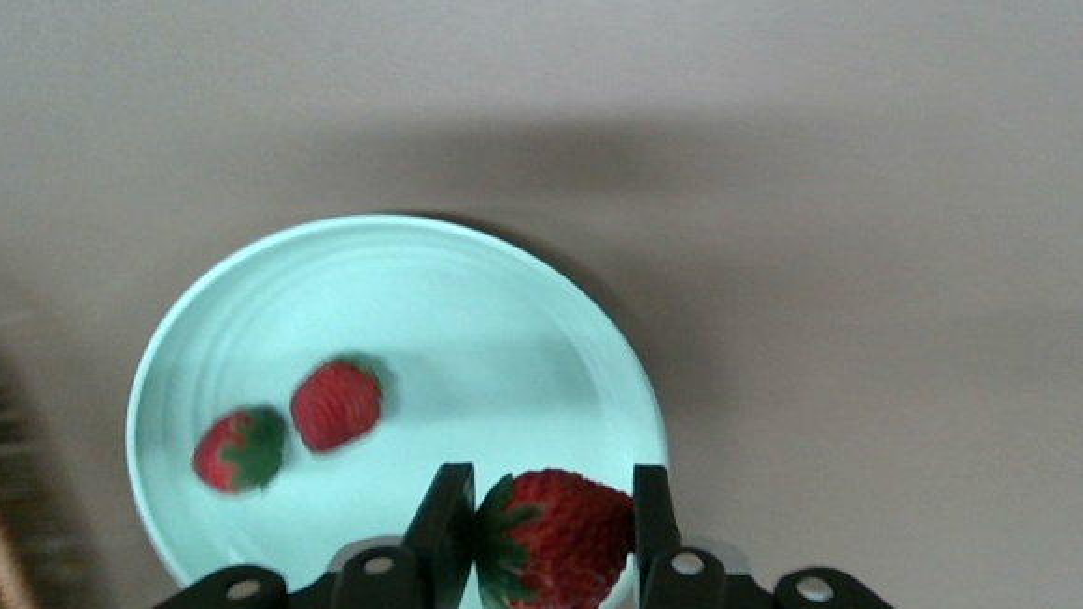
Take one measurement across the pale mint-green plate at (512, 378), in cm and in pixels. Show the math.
Real size ~ 18.2 cm
Edge pixels: (127, 459), (606, 315)
Size in the image = sqrt((606 - 127)**2 + (459 - 315)**2) = 500 px
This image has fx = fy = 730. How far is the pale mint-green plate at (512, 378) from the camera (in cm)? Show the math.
Depth = focal length * real size / size in the image = 730 * 18.2 / 500 = 26.6 cm
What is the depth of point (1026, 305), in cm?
28.3
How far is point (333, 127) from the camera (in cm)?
26.0
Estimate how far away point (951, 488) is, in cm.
30.5
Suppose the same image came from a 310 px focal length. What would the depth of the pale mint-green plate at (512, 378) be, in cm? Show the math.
Depth = focal length * real size / size in the image = 310 * 18.2 / 500 = 11.3 cm
